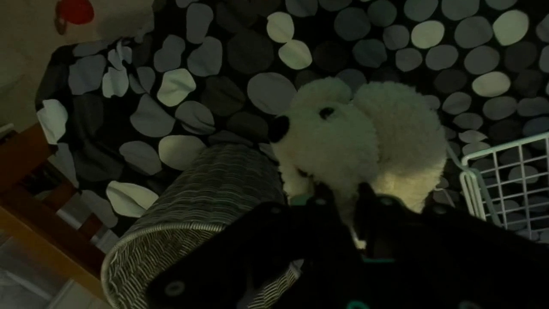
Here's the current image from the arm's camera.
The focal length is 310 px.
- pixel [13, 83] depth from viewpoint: 5ft
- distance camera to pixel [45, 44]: 5ft
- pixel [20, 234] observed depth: 2ft
